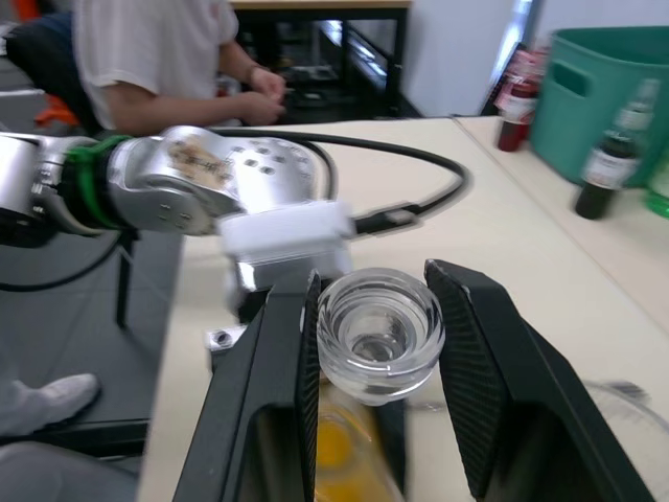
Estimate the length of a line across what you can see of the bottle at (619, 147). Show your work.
Real size ≈ 4.1 cm
Opposite edges: (603, 138), (639, 160)
Size in pixels = sqrt((639 - 603)^2 + (160 - 138)^2) = 42 px
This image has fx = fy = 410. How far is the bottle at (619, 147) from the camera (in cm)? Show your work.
Depth = focal length * real size / size in pixels = 410 * 4.1 / 42 = 40.0 cm
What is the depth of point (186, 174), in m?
0.23
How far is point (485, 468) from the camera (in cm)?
6.6
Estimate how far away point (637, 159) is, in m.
0.41
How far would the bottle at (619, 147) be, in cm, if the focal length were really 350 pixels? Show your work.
Depth = focal length * real size / size in pixels = 350 * 4.1 / 42 = 34.2 cm
